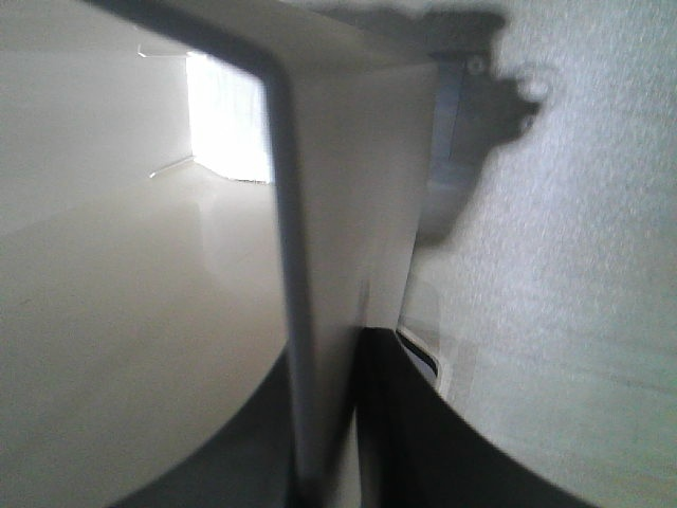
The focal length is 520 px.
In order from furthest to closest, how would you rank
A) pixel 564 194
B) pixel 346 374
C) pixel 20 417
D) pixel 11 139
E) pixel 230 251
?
pixel 564 194 > pixel 230 251 > pixel 11 139 > pixel 20 417 > pixel 346 374

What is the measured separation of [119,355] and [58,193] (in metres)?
0.16

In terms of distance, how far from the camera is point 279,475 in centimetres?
6.4

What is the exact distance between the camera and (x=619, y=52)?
2.028 feet

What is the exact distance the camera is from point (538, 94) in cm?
65.1

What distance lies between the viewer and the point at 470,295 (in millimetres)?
741

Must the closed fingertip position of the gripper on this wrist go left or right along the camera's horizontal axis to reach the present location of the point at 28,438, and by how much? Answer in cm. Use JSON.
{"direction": "left", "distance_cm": 13.4}

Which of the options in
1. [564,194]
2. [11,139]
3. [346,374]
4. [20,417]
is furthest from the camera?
[564,194]

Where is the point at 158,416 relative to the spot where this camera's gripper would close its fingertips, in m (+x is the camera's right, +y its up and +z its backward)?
(-0.090, -0.059, -0.138)

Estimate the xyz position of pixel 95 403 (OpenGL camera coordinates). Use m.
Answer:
(-0.116, -0.079, -0.249)

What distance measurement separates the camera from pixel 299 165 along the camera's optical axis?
75 mm

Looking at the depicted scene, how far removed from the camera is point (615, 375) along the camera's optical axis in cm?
71.6

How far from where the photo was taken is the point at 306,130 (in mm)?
78

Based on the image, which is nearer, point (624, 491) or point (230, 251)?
point (230, 251)

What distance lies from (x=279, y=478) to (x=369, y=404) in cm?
4.2

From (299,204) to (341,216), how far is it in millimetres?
27

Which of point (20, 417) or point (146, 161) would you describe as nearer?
point (20, 417)

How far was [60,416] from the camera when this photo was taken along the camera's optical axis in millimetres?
239

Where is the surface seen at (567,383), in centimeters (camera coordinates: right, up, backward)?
(31.8, -20.7, -73.8)

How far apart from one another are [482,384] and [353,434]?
70.0 cm

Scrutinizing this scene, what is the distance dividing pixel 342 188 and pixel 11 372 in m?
0.24

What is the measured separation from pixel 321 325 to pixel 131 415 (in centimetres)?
19.9

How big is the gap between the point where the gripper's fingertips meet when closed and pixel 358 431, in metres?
0.02

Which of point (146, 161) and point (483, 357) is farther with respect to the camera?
point (483, 357)

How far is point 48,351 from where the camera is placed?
27.8 cm

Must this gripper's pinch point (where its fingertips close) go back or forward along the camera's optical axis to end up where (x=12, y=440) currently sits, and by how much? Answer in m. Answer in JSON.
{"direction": "forward", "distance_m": 0.101}

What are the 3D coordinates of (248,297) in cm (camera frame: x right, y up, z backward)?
(-7.3, -4.9, -41.3)
